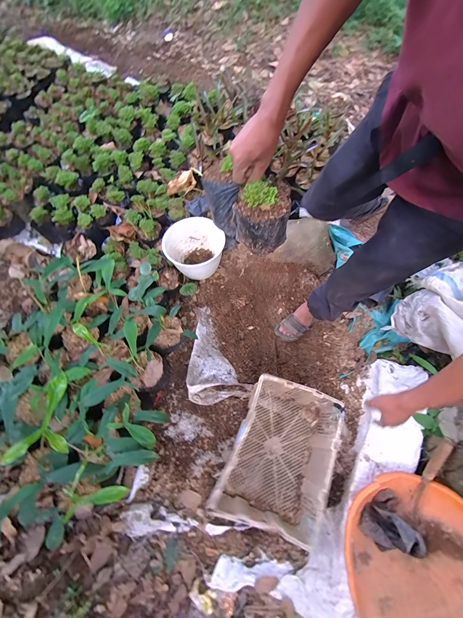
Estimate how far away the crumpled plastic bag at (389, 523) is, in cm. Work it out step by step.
Edges: (378, 492), (422, 558)
True span ≈ 24.7 cm
Span in the image = √((422 − 378)² + (558 − 492)²) = 79 px
Focal length ≈ 260 px
Distance = focal length × true span ÷ span in the image = 260 × 24.7 ÷ 79 = 81.3 cm
